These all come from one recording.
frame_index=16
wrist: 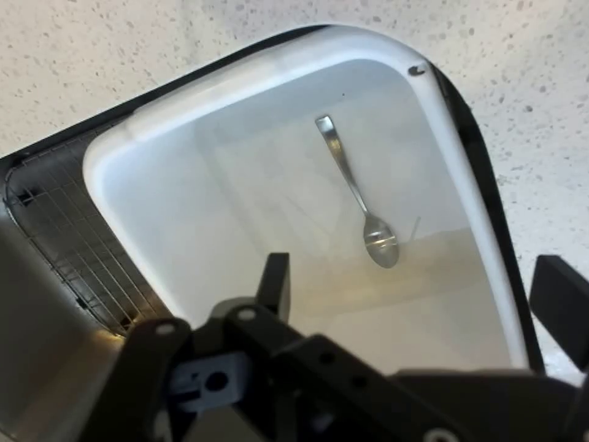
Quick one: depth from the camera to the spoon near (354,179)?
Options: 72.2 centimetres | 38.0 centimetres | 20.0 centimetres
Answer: 38.0 centimetres
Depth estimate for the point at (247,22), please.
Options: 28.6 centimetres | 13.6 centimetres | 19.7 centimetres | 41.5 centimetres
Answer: 28.6 centimetres
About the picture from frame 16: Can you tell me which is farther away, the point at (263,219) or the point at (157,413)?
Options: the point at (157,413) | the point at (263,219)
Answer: the point at (263,219)
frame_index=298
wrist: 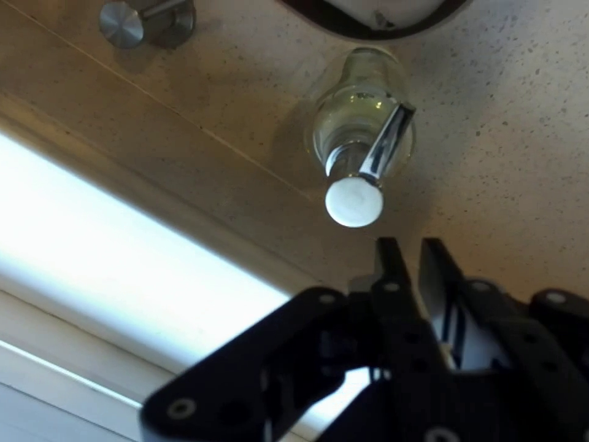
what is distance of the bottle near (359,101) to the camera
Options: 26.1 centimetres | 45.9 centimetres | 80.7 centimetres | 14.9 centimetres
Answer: 26.1 centimetres
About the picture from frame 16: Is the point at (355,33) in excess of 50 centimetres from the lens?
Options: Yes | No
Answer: No
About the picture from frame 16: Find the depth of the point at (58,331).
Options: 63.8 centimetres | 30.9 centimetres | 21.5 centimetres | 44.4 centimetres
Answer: 63.8 centimetres
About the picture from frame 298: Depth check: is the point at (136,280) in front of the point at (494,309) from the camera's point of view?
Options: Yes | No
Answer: No
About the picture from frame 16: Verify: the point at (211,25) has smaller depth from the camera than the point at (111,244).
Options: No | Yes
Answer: Yes
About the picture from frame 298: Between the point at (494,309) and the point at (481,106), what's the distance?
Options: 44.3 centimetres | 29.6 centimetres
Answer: 29.6 centimetres
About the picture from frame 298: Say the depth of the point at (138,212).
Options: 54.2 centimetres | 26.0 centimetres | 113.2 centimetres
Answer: 26.0 centimetres
